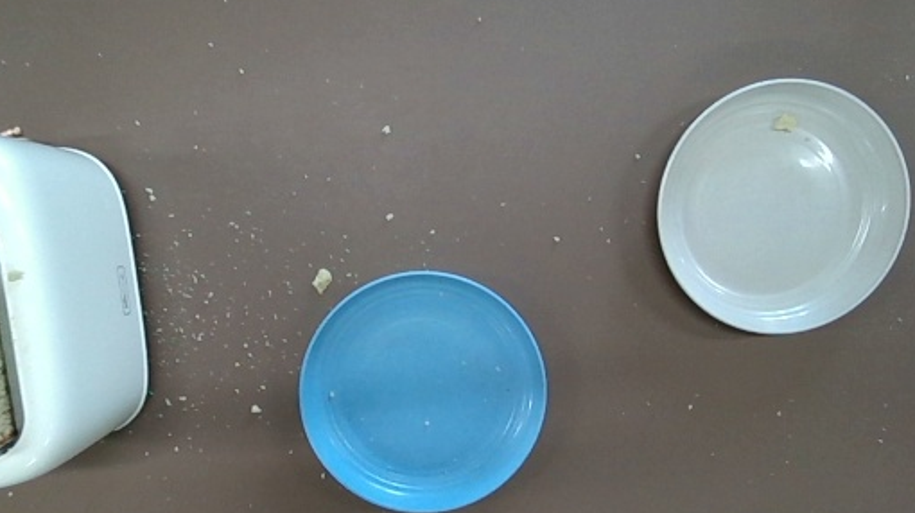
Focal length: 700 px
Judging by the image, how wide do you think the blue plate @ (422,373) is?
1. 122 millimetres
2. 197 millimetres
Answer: 2
